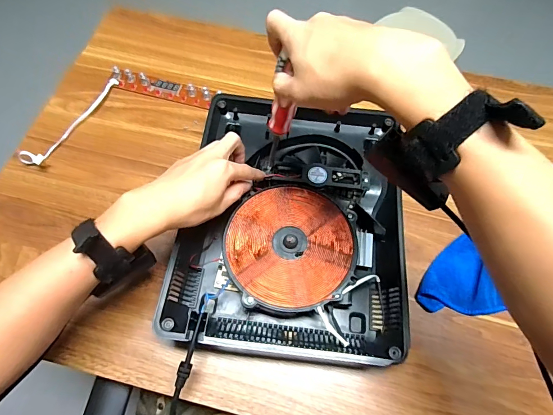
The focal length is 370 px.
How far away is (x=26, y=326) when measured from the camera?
1.007ft

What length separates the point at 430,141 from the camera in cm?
22.7

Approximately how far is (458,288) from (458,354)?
0.257ft

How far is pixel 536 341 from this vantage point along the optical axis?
237 millimetres

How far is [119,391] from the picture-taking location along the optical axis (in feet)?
1.619

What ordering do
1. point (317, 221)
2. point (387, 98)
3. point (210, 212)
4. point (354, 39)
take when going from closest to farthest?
point (387, 98), point (354, 39), point (210, 212), point (317, 221)

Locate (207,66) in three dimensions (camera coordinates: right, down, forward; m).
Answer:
(-0.121, -0.245, 0.636)

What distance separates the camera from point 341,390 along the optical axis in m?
0.417

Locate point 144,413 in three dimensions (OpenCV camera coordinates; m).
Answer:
(-0.203, 0.315, 0.562)

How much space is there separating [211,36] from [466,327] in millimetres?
609

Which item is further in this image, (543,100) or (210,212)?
(543,100)

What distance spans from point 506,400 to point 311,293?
251 mm

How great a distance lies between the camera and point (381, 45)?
9.72 inches

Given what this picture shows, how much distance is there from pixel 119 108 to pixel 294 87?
0.407 m

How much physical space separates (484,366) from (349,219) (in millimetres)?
232

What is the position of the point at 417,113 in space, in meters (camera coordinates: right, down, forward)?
(0.089, -0.059, 0.231)

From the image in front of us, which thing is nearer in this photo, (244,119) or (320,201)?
(320,201)

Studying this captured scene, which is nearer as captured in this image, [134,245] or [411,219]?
[134,245]

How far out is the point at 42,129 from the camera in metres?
0.567

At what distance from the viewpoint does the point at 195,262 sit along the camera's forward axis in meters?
0.453

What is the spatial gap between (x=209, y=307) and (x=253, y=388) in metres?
0.105

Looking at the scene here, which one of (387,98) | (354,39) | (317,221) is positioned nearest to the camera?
(387,98)

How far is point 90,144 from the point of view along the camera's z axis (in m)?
0.559
